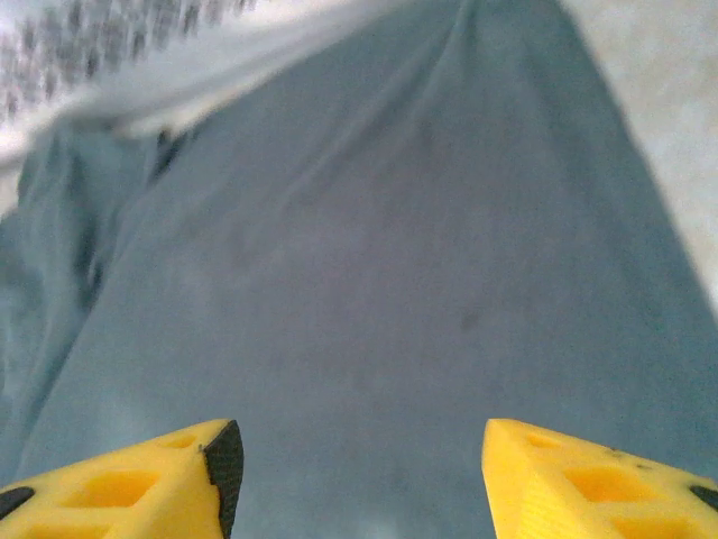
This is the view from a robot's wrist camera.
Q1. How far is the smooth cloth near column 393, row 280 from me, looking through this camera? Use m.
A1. Around 0.290 m.

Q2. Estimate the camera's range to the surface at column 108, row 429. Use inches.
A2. Around 14.1 in.

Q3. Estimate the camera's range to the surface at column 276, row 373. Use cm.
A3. Around 30.8 cm.

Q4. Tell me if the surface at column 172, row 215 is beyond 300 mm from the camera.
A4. Yes.

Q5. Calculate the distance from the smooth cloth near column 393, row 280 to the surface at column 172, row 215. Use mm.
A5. Around 217 mm.

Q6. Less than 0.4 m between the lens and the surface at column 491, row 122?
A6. Yes.

